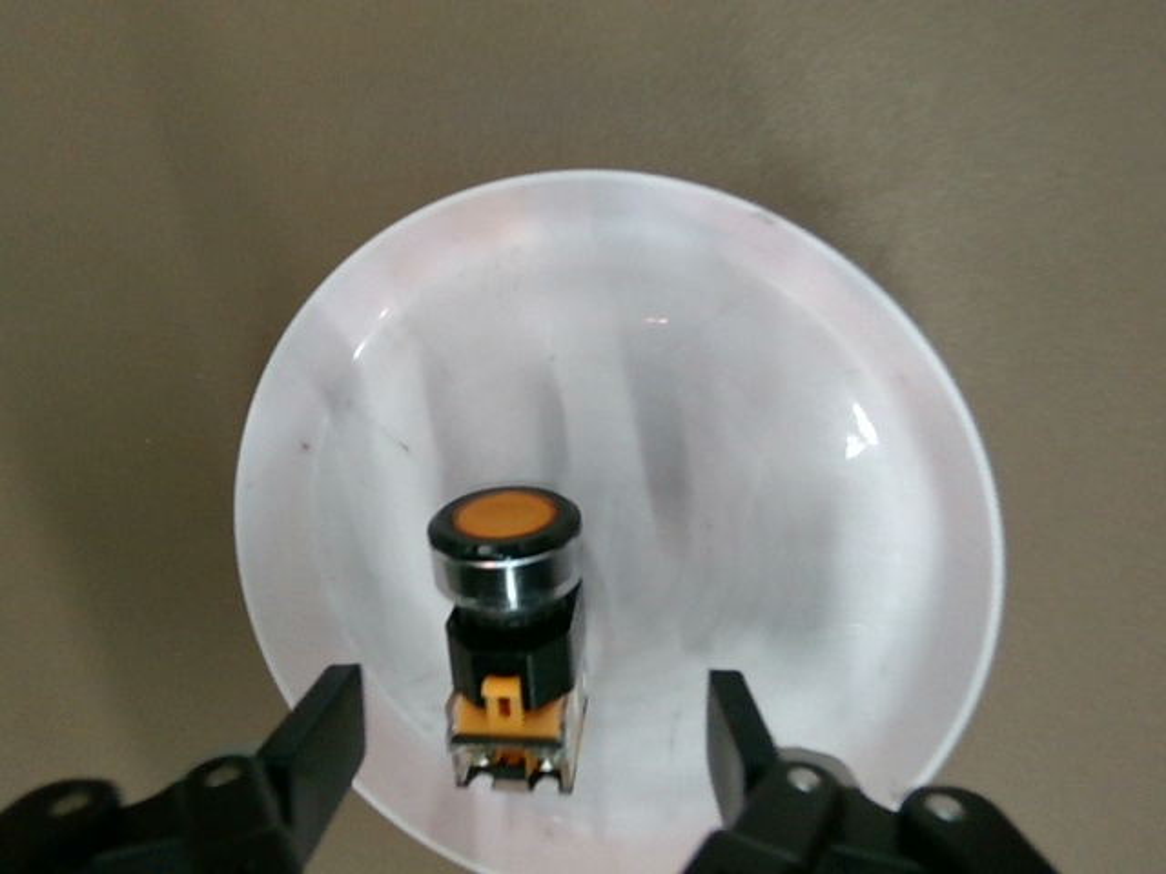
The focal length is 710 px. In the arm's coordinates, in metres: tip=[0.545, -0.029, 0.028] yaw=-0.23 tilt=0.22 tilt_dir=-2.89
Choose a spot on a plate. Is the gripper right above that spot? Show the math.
Plate: at (633, 345)
Spot straight below the gripper: (541, 696)
Error right in the image ≈ 0.018 m
Error up in the image ≈ 0.079 m
Image right, in the arm's axes = (cos(yaw), sin(yaw)) = (cos(-0.23), sin(-0.23)) = (0.974, -0.228)
Image up, in the arm's axes = (-sin(yaw), cos(yaw)) = (0.228, 0.974)
Move = error right × image right + error up × image up = 0.018 × (0.974, -0.228) + 0.079 × (0.228, 0.974) = (0.036, 0.073) m
Goal = tip + move = (0.545, -0.029) + (0.036, 0.073) = (0.581, 0.044) m
Distance to move = √(0.036² + 0.073²) = 0.081 m
Lined up (within 0.02 m)? 0.081 ≥ 0.02, so no
